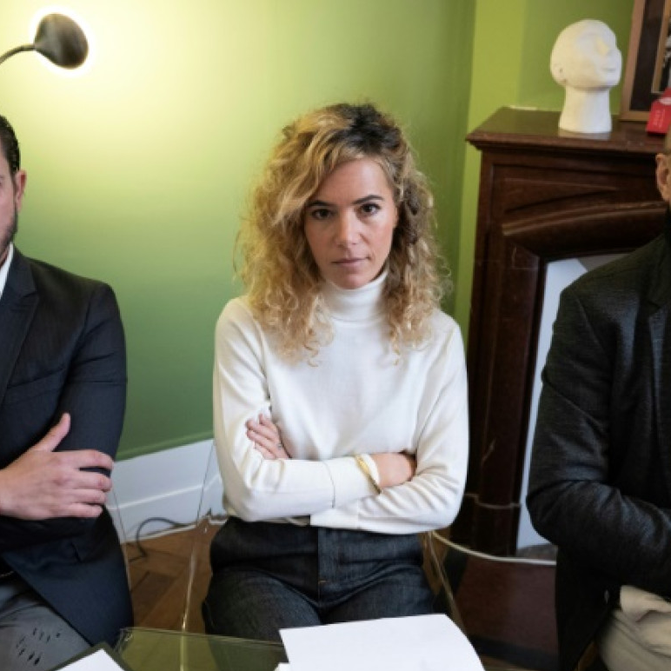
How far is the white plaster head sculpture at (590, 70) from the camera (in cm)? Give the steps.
Endpoints: (586, 19), (586, 135)
Actual size: about 27.2 cm
Apparent size = 135 - 19 = 116 px
Focal length: about 790 px
Depth = focal length * actual size / apparent size = 790 * 27.2 / 116 = 185.2 cm
